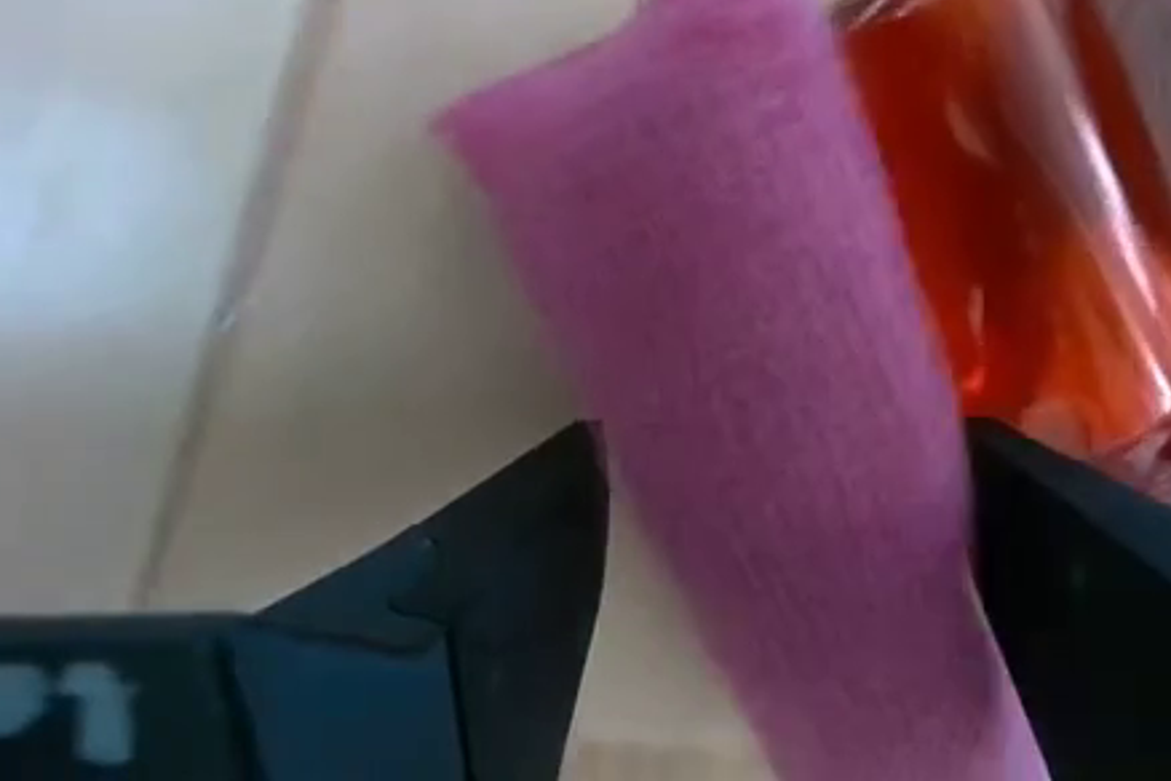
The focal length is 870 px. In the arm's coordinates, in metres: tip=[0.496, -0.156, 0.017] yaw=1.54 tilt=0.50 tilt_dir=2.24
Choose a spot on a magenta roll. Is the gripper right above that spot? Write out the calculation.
Magenta roll: at (771, 354)
Where the gripper would land: (791, 459)
Offset right in the image ~ -0.013 m
Offset up in the image ~ 0.016 m
Image right, in the arm's axes = (cos(yaw), sin(yaw)) = (cos(1.54), sin(1.54)) = (0.031, 1.000)
Image up, in the arm's axes = (-sin(yaw), cos(yaw)) = (-1.000, 0.031)
Move = offset right * image right + offset up * image up = -0.013 * (0.031, 1.000) + 0.016 * (-1.000, 0.031) = (-0.016, -0.013) m
Goal = tip + move = (0.496, -0.156) + (-0.016, -0.013) = (0.480, -0.169) m
Length of the move = sqrt((-0.016)**2 + (-0.013)**2) = 0.021 m
Lined up (within 0.02 m)? 0.021 >= 0.02, so no
